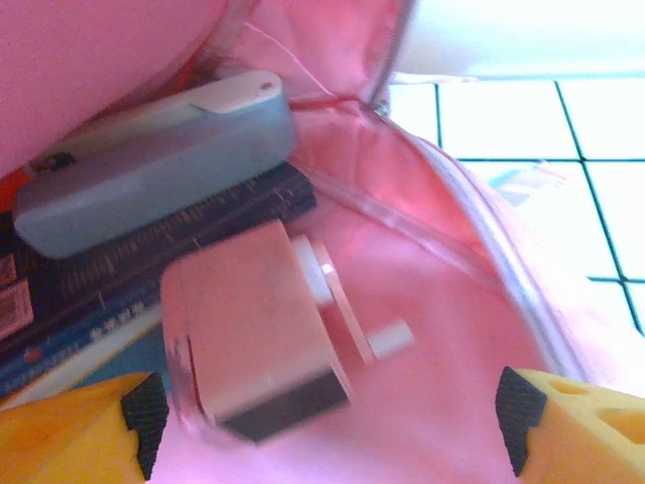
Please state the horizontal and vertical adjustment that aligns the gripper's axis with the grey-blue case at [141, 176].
left: 92 millimeters, up: 15 millimeters
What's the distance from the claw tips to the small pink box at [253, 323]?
64 millimeters
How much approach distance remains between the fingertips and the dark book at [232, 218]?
126 millimeters
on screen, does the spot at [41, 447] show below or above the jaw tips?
below
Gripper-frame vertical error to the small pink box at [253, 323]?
down: 21 millimeters
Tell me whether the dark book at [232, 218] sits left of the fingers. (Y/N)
Y
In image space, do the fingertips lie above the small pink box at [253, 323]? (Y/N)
N
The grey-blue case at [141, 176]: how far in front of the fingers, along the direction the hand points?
123 millimeters
